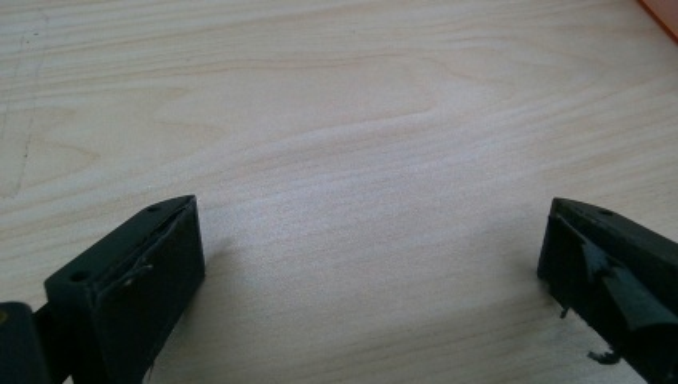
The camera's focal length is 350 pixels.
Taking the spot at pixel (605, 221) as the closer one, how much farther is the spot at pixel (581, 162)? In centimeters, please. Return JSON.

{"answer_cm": 6.0}

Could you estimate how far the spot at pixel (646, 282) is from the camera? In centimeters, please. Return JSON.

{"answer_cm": 6.4}

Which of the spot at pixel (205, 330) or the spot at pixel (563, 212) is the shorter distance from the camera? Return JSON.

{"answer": "spot at pixel (563, 212)"}

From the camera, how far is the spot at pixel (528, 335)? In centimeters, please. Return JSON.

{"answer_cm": 10.9}

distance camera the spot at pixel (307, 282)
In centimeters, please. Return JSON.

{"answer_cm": 11.5}

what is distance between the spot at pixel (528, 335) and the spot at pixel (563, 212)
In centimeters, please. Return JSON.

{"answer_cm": 4.7}

